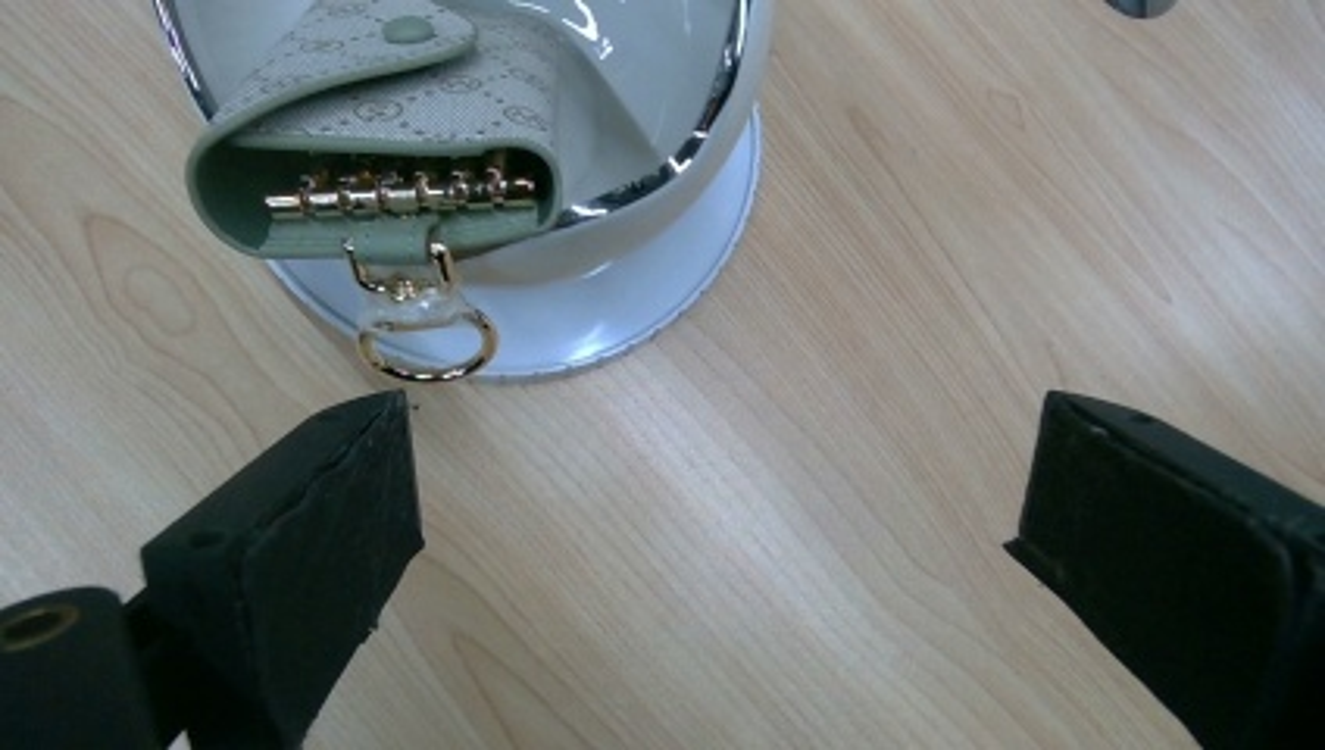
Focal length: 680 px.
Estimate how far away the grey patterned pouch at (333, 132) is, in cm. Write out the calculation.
Real span ≈ 5.8 cm
Endpoints: (204, 132), (554, 132)
Span in pixels = 554 − 204 = 350 px
Distance = focal length × real span / span in pixels = 680 × 5.8 / 350 = 11.3 cm
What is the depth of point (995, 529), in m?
0.24
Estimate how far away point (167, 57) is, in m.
0.21
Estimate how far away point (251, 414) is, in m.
0.20
